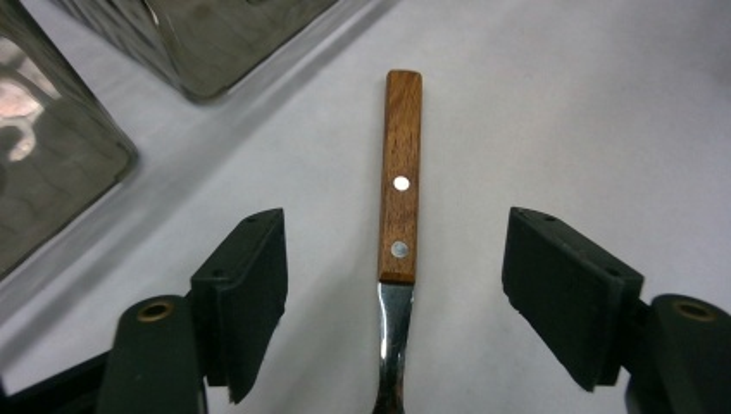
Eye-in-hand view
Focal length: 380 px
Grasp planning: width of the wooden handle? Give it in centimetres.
1.3
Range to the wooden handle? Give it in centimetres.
14.6
